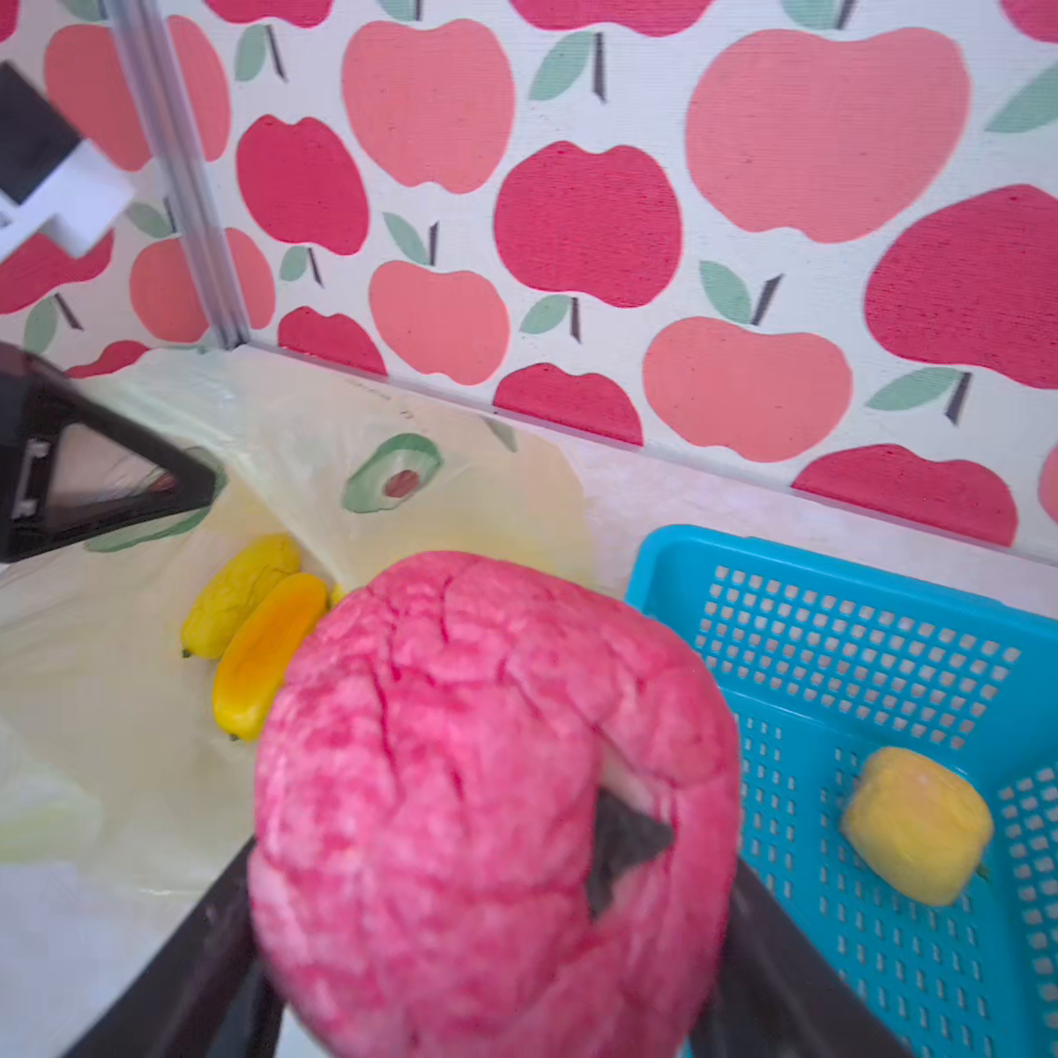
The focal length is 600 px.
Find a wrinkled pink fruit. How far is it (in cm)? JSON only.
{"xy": [495, 733], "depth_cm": 7.2}
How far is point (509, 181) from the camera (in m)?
0.573
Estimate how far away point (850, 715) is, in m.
0.396
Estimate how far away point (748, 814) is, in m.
0.364
